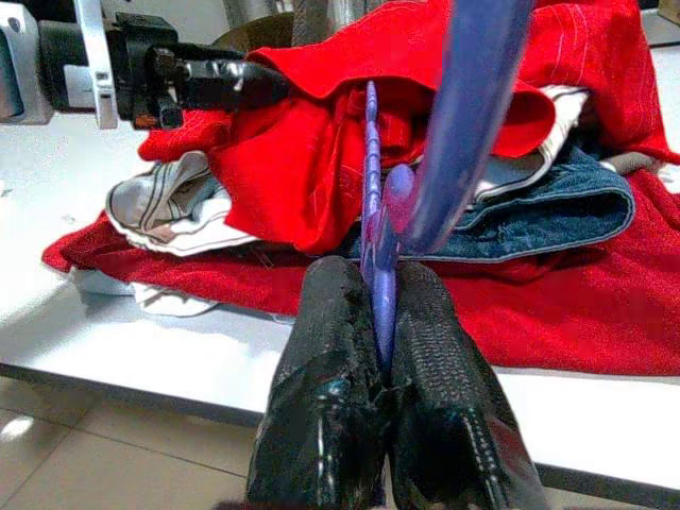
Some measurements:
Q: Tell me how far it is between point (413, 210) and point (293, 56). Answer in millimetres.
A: 266 millimeters.
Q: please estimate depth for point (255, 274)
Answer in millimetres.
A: 267 millimeters.
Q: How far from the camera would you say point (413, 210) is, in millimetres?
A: 53 millimeters.
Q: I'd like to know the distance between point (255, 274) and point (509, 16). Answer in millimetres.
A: 242 millimeters.
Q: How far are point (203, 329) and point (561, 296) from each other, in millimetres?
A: 212 millimeters.
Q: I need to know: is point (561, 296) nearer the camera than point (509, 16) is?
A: No.
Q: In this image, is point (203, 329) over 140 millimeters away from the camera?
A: Yes.
